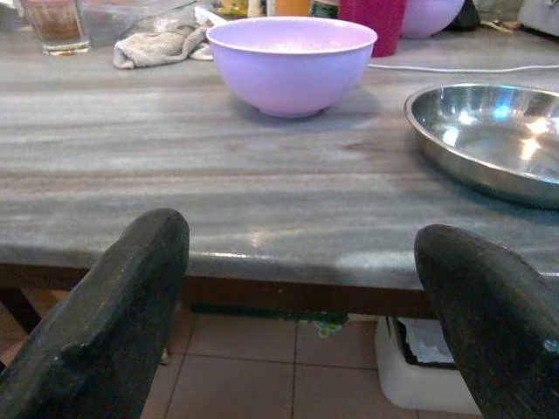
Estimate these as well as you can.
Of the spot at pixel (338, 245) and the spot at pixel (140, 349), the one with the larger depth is the spot at pixel (338, 245).
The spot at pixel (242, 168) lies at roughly 23.8cm from the camera.
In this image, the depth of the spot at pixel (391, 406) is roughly 78.3cm.
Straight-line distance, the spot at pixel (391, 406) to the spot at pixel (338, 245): 76.6cm.
